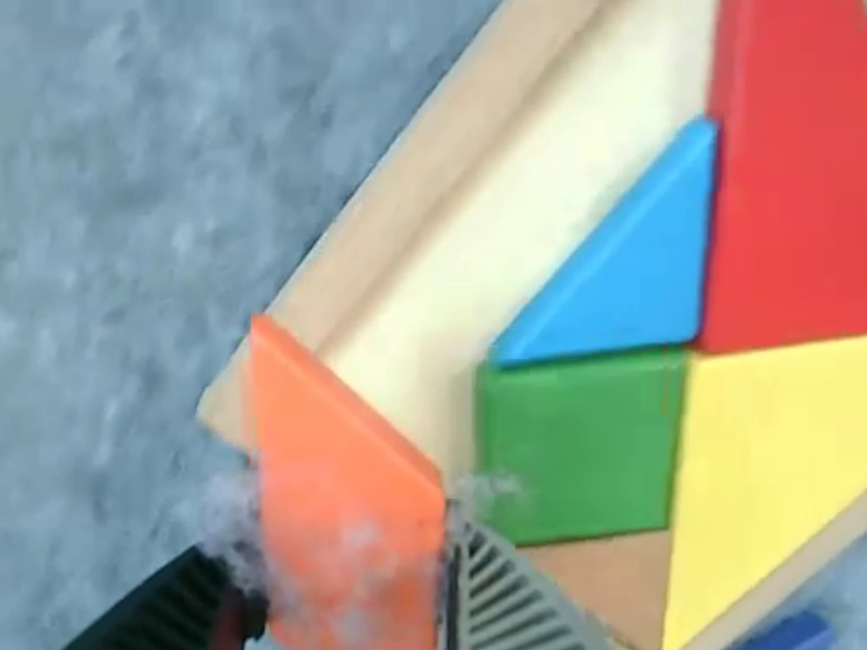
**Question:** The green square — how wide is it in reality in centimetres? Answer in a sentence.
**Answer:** My estimate is 3.5 centimeters.

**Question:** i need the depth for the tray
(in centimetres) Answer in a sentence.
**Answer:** Its depth is about 12.2 centimeters.

